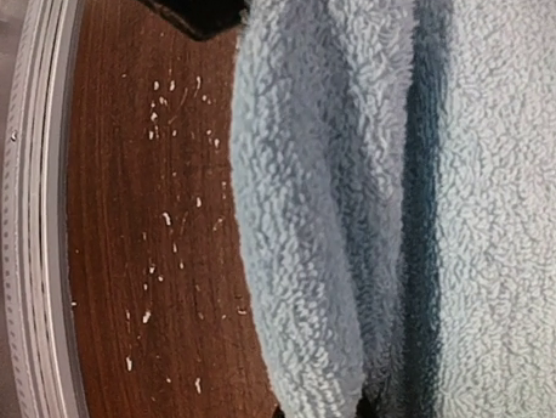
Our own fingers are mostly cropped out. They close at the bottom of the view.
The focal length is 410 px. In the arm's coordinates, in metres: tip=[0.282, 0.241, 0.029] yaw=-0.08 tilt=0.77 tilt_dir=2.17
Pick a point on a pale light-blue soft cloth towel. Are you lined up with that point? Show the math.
Pale light-blue soft cloth towel: pixel (522, 338)
Going straight down, the gripper lands at: (346, 392)
Error right in the picture ≈ 0.046 m
Error up in the picture ≈ 0.018 m
Picture right, in the arm's axes = (cos(yaw), sin(yaw)) = (cos(-0.08), sin(-0.08)) = (0.997, -0.080)
Picture up, in the arm's axes = (-sin(yaw), cos(yaw)) = (0.080, 0.997)
Move = error right × picture right + error up × picture up = 0.046 × (0.997, -0.080) + 0.018 × (0.080, 0.997) = (0.047, 0.014) m
Target = tip + move = (0.282, 0.241) + (0.047, 0.014) = (0.329, 0.255) m
Distance to move = √(0.047² + 0.014²) = 0.049 m
Lined up (within 0.02 m)? 0.049 ≥ 0.02, so no
